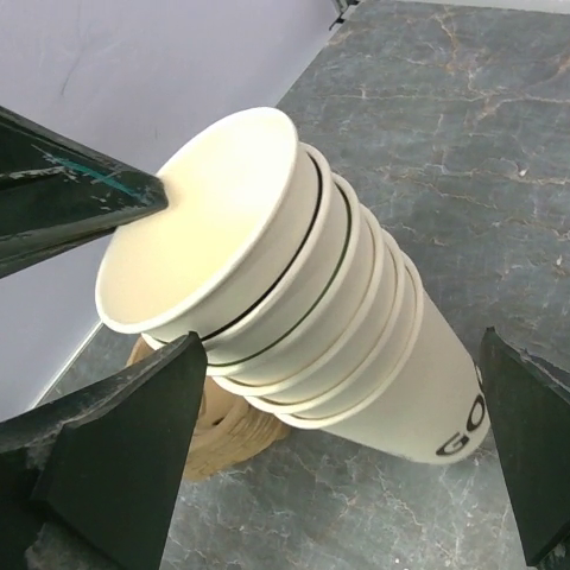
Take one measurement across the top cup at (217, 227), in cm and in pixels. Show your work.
Actual span ≈ 7.7 cm
Edge pixels: (142, 332), (293, 122)
Span in the image = √((293 - 142)² + (332 - 122)²) = 259 px
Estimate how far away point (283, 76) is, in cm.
58.7
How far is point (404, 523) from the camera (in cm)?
30.1
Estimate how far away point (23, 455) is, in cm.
6.8
